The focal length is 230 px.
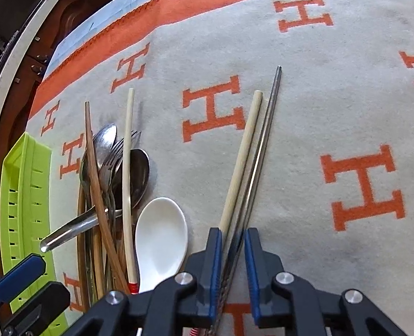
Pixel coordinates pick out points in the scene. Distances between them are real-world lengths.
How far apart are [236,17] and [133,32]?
0.13 m

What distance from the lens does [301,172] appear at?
12.1 cm

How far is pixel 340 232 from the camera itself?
4.09 inches

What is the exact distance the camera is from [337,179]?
0.363 ft

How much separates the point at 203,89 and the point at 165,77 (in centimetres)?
4.4

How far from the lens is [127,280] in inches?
5.65

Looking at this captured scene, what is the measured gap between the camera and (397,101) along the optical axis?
0.334 feet

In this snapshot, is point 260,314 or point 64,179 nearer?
point 260,314

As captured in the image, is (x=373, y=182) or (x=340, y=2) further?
(x=340, y=2)

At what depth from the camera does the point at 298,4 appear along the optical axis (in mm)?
148

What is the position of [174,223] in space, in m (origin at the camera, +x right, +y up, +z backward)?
(-0.022, -0.036, -0.145)

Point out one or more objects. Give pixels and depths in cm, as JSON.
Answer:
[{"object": "metal chopstick", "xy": [261, 158], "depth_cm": 13.2}, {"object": "blanket", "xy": [343, 87], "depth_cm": 12.0}]

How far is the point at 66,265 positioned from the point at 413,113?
330 mm

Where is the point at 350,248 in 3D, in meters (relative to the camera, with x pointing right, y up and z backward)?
(0.077, -0.044, -0.099)

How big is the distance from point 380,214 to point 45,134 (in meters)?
0.38

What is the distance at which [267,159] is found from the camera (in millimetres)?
131

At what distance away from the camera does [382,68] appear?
10.9 centimetres
